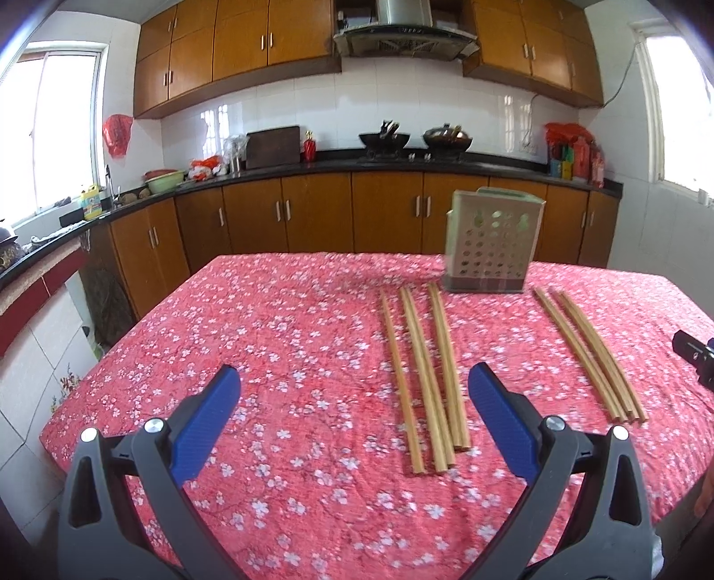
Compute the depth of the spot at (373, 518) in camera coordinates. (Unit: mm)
I'd estimate 131 mm.
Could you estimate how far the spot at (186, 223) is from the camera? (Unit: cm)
Around 154.8 cm.
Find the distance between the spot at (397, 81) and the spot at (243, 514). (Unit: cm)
Around 224.4 cm, point to point.
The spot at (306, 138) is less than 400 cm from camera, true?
Yes.
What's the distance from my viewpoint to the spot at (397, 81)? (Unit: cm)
Close to 156.1 cm.
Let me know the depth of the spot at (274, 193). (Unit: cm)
144.4 cm from the camera.
